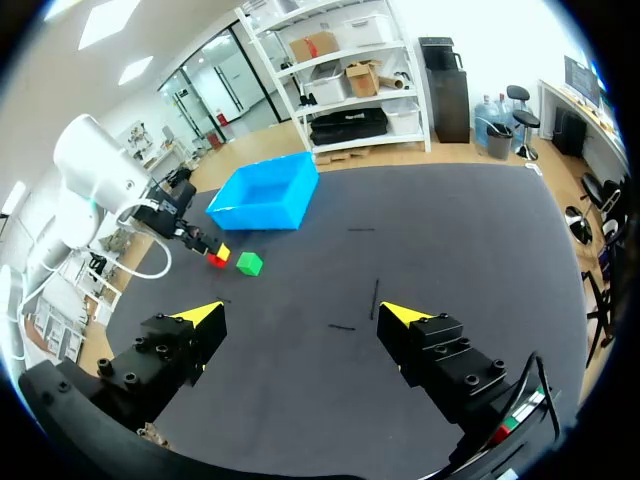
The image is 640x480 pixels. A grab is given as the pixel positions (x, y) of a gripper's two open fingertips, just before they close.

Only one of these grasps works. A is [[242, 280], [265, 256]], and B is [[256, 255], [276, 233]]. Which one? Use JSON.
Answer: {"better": "A", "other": "finger_hits_object"}

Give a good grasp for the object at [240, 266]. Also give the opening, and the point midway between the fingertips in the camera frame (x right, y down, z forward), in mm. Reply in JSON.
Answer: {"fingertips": [[238, 275], [266, 256]], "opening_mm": 65, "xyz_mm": [-103, 61, 374]}

